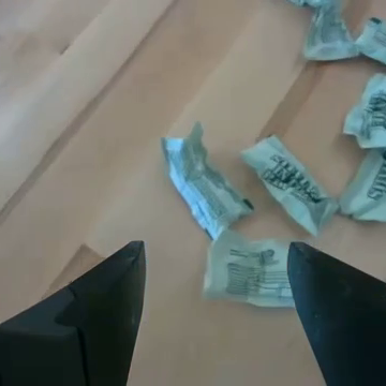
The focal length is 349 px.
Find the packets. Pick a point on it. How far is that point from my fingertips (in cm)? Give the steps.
Where the fingertips would meet: at (218, 257), depth ≈ 11.0 cm
Packets: at (248, 271), depth ≈ 16.4 cm
Ahead = object depth − fingertip depth = 16.4 − 11.0 = 5.4 cm
Right of the fingertips ≈ 1.9 cm
Down from the fingertips ≈ 1.7 cm
Total distance = √(ahead² + right² + down²) = √(5.4² + 1.9² + 1.7²) = 6.0 cm
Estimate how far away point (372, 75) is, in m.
0.19
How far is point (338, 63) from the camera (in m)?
0.20
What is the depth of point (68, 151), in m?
0.19
